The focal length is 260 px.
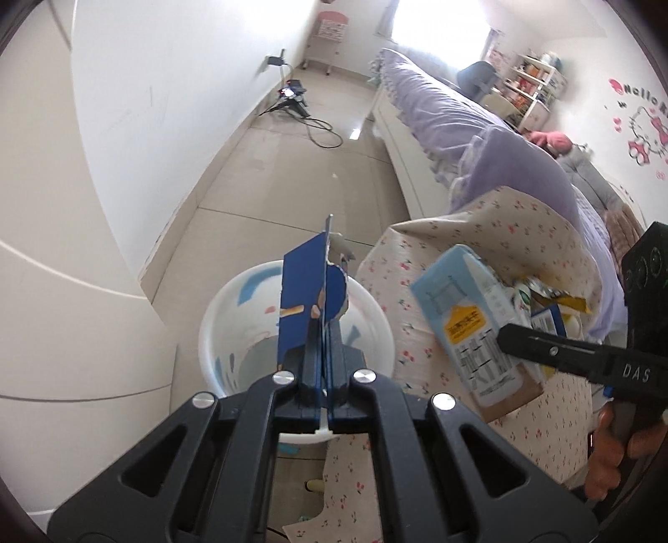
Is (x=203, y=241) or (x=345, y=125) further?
(x=345, y=125)

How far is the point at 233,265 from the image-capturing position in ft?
2.03

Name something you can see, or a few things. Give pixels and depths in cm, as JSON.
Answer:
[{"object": "charger", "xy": [299, 104], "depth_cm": 119.8}, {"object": "purple cover", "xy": [460, 122], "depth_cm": 53.3}, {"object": "white plastic bin", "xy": [216, 331], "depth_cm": 23.5}, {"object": "torn blue cardboard package", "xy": [302, 300], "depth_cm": 13.8}, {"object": "white wall", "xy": [168, 104], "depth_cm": 35.2}]

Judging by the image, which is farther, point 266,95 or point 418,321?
point 266,95

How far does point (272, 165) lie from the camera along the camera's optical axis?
0.91 metres

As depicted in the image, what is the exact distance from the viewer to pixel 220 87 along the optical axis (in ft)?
1.84

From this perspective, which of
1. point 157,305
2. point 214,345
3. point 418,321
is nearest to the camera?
point 214,345

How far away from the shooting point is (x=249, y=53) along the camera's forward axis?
2.153 ft

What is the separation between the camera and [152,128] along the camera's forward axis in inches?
13.28

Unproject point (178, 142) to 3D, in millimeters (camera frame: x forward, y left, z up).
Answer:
(460, 322, 267)

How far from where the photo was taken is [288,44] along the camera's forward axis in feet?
3.90

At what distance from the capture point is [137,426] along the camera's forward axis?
0.738 ft

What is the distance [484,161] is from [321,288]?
0.36 metres

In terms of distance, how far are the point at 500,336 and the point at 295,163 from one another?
972 mm

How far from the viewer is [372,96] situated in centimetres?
202.8

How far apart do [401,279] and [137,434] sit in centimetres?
41.6

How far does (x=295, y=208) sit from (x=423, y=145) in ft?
1.47

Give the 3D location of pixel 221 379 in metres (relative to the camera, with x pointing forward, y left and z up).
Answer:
(0.223, 0.101, -0.116)
